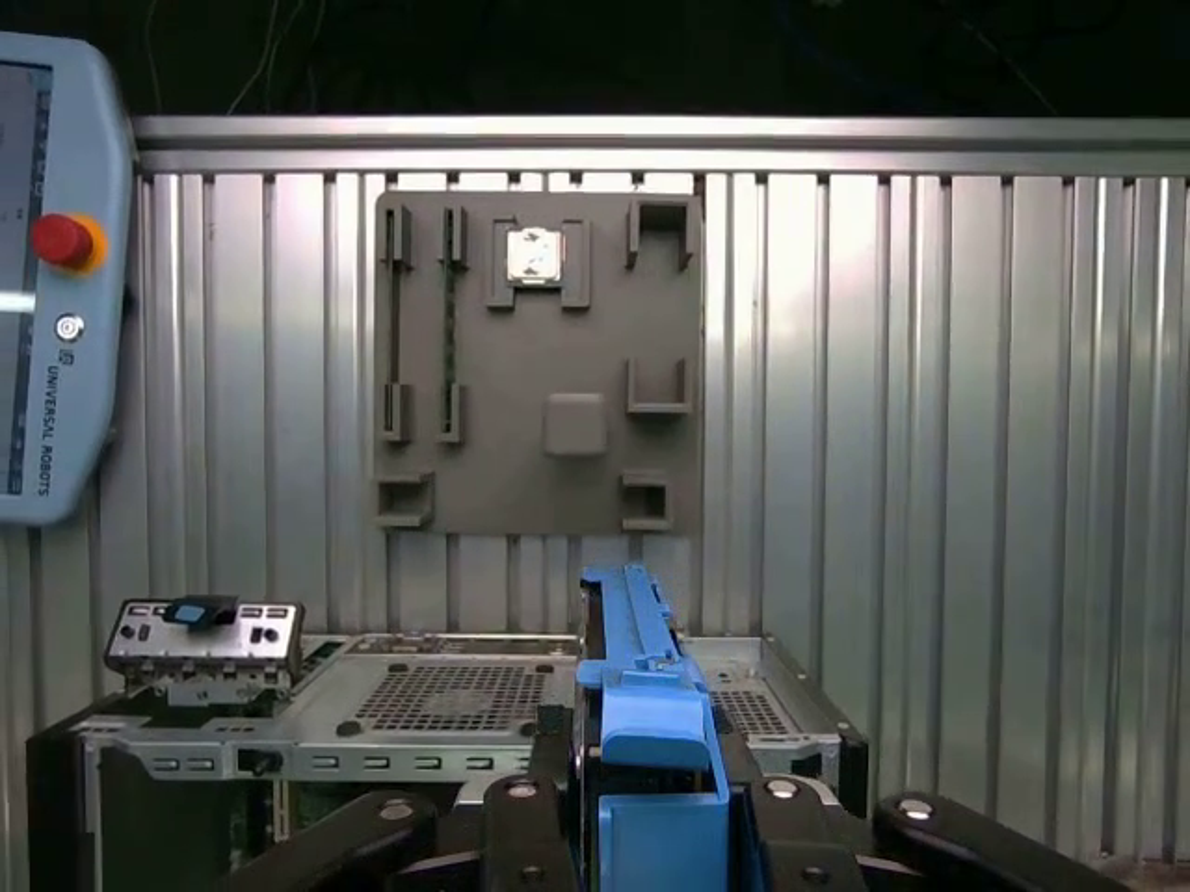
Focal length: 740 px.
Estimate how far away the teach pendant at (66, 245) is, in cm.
44.6
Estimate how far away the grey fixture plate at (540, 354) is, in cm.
47.0
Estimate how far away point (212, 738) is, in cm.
31.5
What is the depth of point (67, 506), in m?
0.449
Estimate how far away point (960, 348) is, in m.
0.476
